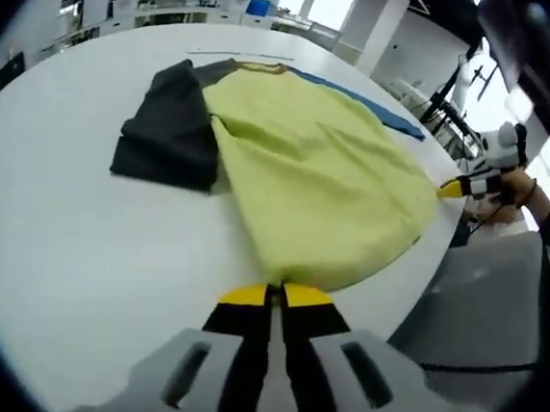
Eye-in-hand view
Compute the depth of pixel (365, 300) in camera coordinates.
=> 14.5cm.
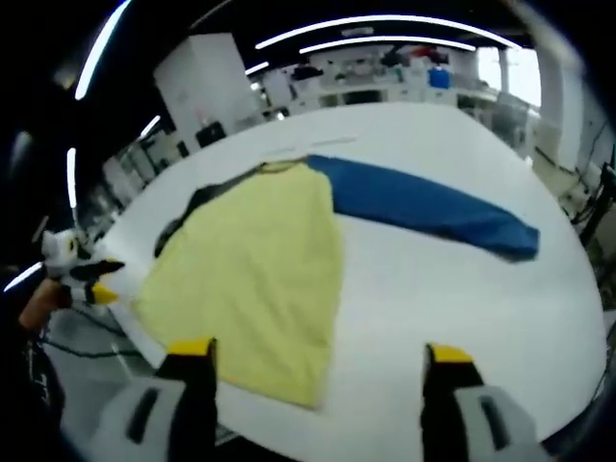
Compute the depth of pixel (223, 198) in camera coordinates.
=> 39.6cm.
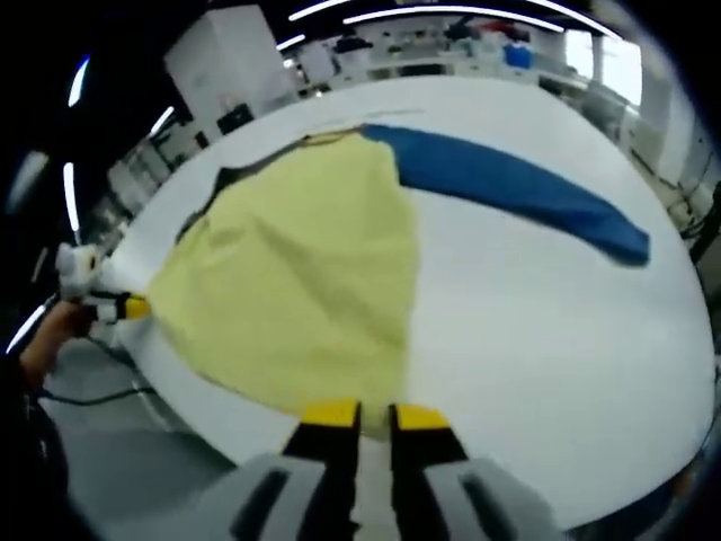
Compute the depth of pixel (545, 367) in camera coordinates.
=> 10.6cm.
